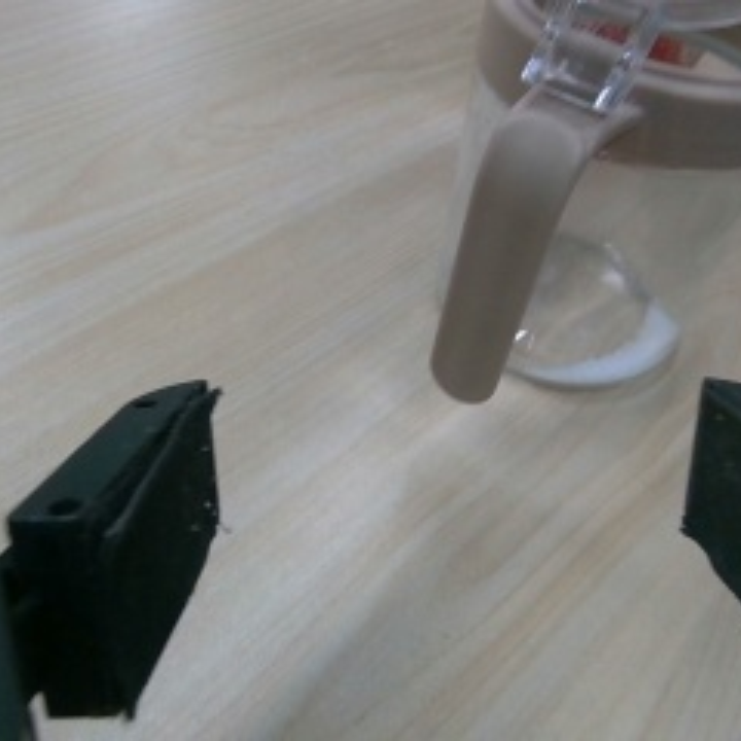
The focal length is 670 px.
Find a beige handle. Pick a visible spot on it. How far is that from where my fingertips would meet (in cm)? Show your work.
Where the fingertips would meet: pixel (462, 409), depth ≈ 11.2 cm
Beige handle: pixel (548, 137), depth ≈ 11.9 cm
Forward = object depth - fingertip depth = 11.9 - 11.2 = 0.7 cm
Right of the fingertips ≈ 1.6 cm
Down from the fingertips ≈ -4.8 cm
Straight-line distance = √(forward² + right² + down²) = √(0.7² + 1.6² + (-4.8)²) = 5.1 cm
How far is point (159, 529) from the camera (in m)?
0.08
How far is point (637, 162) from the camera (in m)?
0.14
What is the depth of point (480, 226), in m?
0.13
